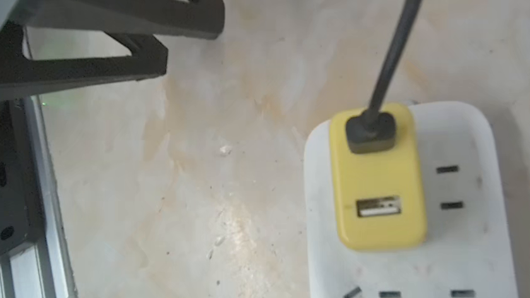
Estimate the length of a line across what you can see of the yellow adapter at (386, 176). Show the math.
Real size: about 2.5 cm
Edges: (332, 183), (420, 173)
Size in pixels = sqrt((420 - 332)^2 + (183 - 173)^2) = 89 px
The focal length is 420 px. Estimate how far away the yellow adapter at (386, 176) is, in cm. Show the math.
Depth = focal length * real size / size in pixels = 420 * 2.5 / 89 = 11.8 cm
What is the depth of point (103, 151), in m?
0.251
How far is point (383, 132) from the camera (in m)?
0.119
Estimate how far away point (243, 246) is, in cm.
21.0
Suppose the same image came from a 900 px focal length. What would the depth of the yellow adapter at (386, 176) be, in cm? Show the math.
Depth = focal length * real size / size in pixels = 900 * 2.5 / 89 = 25.3 cm
